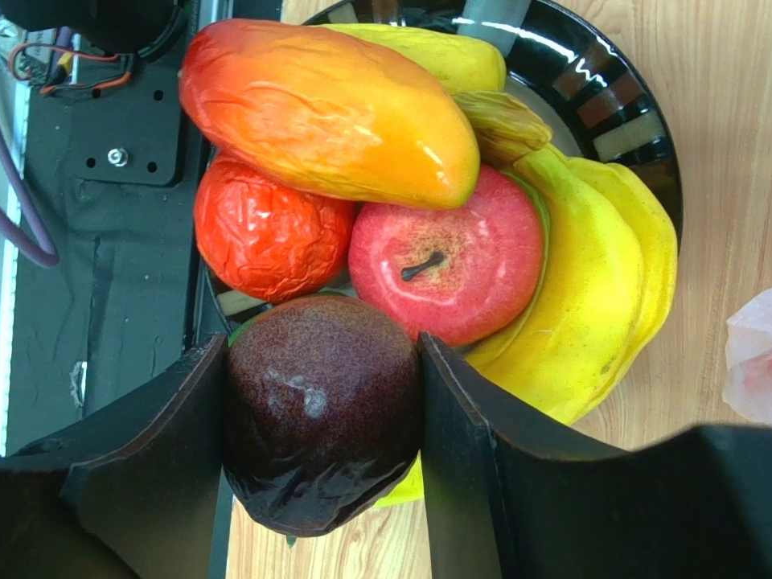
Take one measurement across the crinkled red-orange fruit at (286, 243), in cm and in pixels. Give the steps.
Real span: about 7.1 cm
Edge pixels: (194, 208), (344, 265)
Span in pixels = sqrt((344 - 194)^2 + (265 - 208)^2) = 160 px
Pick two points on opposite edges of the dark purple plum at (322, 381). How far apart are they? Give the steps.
Real span: about 5.8 cm
Edge pixels: (322, 294), (322, 534)
Span in pixels = 534 - 294 = 240 px
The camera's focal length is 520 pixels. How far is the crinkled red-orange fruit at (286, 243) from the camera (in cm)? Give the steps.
Depth = focal length * real span / span in pixels = 520 * 7.1 / 160 = 23.1 cm
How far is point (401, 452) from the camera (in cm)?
12.0
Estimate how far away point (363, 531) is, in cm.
28.6
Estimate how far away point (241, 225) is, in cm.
21.3
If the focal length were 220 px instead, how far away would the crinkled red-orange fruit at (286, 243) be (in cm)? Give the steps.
Depth = focal length * real span / span in pixels = 220 * 7.1 / 160 = 9.8 cm
